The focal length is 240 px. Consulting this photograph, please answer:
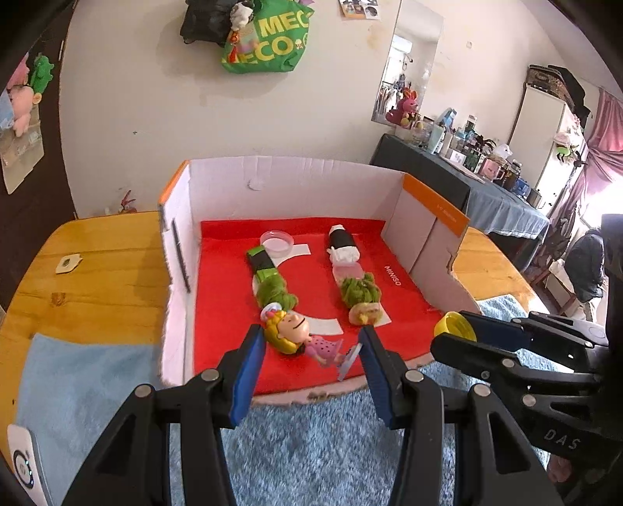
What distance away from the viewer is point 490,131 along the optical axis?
3.679ft

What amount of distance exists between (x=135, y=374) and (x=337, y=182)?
0.29m

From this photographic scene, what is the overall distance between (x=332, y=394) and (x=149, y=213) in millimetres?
364

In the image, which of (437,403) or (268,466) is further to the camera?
(268,466)

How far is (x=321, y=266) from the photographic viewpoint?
27.2 cm

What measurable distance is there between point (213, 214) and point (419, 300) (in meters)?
0.26

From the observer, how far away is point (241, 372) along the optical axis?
8.1 centimetres

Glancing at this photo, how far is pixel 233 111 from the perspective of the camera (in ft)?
2.80

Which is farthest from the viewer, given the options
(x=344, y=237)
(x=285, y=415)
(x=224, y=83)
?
(x=224, y=83)

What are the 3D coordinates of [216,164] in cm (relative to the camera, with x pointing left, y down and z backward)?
(9.9, -10.9, -21.7)

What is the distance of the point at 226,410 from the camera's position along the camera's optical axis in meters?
0.06

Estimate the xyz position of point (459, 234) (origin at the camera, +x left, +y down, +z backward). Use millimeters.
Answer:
(-148, -35, -207)

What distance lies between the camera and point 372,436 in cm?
14.3

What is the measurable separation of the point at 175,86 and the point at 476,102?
1716 mm

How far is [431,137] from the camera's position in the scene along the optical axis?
0.93m

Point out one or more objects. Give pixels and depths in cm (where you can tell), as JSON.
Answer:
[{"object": "clear round dish", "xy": [277, 241]}, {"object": "wooden table", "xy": [97, 265]}, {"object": "pink dress", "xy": [322, 349], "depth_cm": 12.3}, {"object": "blue towel", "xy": [312, 448], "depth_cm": 13.2}, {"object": "cardboard box", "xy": [296, 187], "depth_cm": 26.5}]

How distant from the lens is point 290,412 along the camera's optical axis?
0.15 metres

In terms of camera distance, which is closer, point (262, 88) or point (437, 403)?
point (437, 403)
